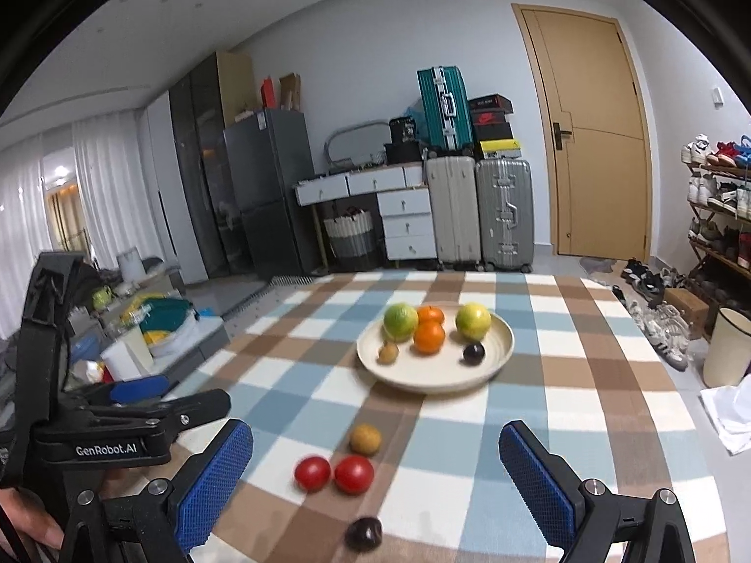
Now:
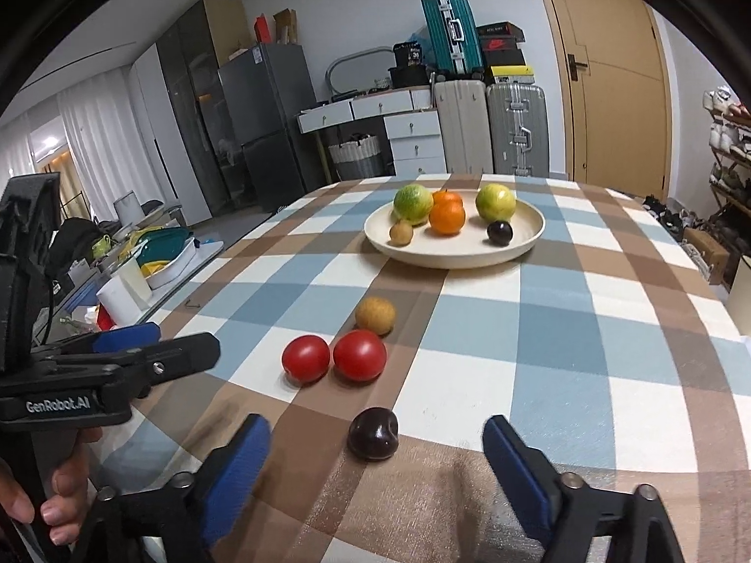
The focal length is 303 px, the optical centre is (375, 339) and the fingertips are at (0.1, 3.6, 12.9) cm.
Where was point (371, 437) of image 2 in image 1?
[362, 537]
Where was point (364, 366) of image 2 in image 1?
[357, 483]
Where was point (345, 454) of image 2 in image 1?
[343, 545]
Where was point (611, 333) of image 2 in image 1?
[559, 445]
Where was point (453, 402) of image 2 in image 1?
[424, 510]
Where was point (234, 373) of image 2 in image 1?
[252, 475]
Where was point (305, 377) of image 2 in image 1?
[311, 487]
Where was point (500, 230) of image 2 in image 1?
[473, 352]
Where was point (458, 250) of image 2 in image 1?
[435, 376]
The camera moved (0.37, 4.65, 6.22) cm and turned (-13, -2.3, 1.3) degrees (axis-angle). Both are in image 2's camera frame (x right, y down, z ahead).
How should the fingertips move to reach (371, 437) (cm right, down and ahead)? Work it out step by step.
Same point in image 1: (362, 537)
Lens distortion: too large to triangulate
Estimated depth ≈ 14.3 cm
Right of the camera ≈ -0.2 cm
Down from the camera ≈ 4.8 cm
Offset = (right, down, depth) - fingertips = (-0.2, 4.8, 14.3) - (0.1, 3.6, 12.9) = (-0.3, 1.2, 1.4) cm
Between the fingers? maybe
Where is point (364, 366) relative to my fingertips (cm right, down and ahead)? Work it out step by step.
Same point in image 1: (357, 483)
Lens distortion: too large to triangulate
Estimated depth ≈ 18.2 cm
Right of the camera = (x - centre x) · depth / focal length = (364 - 375) · 18.2 / 303 = -0.7 cm
Down from the camera = (y - centre y) · depth / focal length = (366 - 339) · 18.2 / 303 = 1.6 cm
Offset = (right, down, depth) - fingertips = (-0.7, 1.6, 18.2) - (0.1, 3.6, 12.9) = (-0.8, -2.0, 5.3) cm
Between the fingers? no
